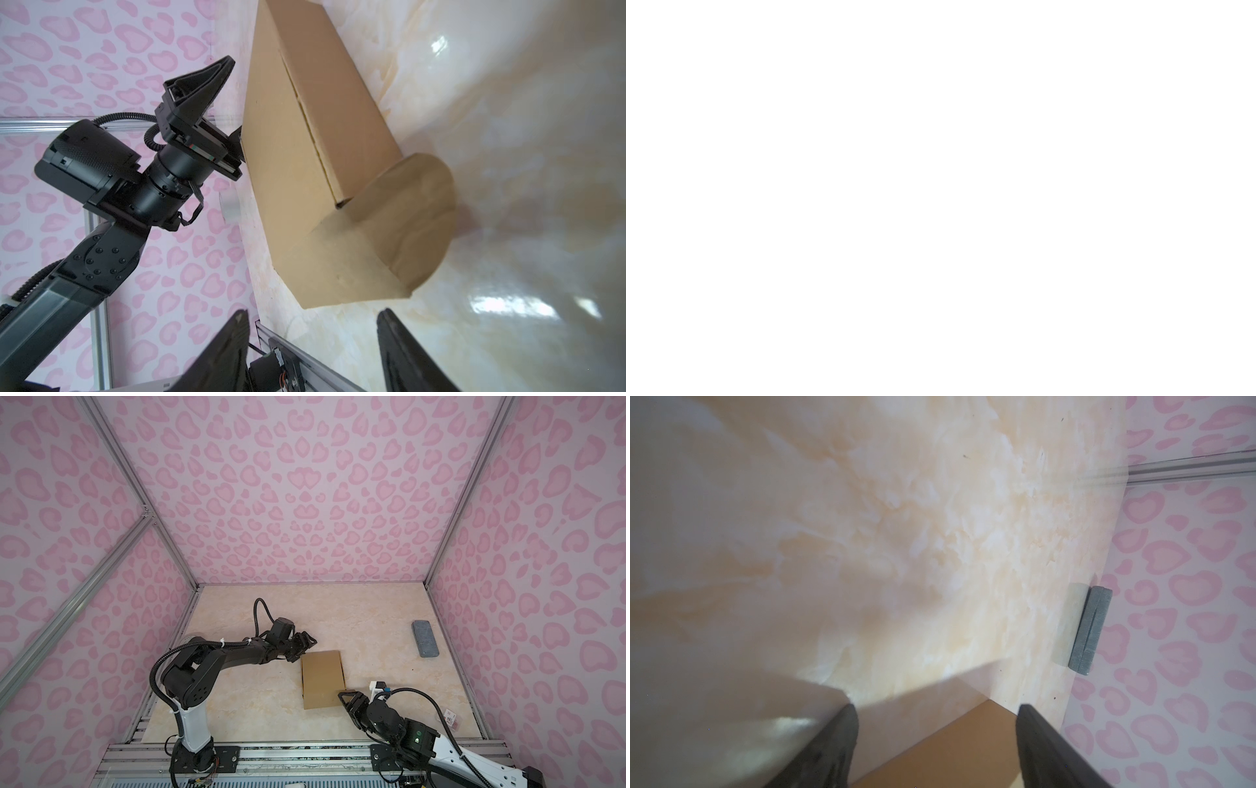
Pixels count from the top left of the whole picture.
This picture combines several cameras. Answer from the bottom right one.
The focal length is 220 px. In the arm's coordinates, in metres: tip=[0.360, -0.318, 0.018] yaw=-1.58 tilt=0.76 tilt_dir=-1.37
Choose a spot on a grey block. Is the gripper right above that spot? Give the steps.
Grey block: pixel (1091, 630)
Where the gripper would land: (895, 683)
Gap right in the picture ≈ 0.420 m
Gap up in the picture ≈ -0.114 m (as if seen from straight overhead; perspective puts the point's pixel above the landing spot)
Picture right, in the arm's axes = (cos(yaw), sin(yaw)) = (cos(-1.58), sin(-1.58)) = (-0.009, -1.000)
Picture up, in the arm's axes = (-sin(yaw), cos(yaw)) = (1.000, -0.009)
Move = gap right × picture right + gap up × picture up = 0.420 × (-0.009, -1.000) + (-0.114) × (1.000, -0.009) = (-0.118, -0.419) m
Target = tip + move = (0.360, -0.318) + (-0.118, -0.419) = (0.242, -0.737) m
Distance to move = √((-0.118)² + (-0.419)²) = 0.435 m
Lined up (within 0.02 m)? 0.435 ≥ 0.02, so no
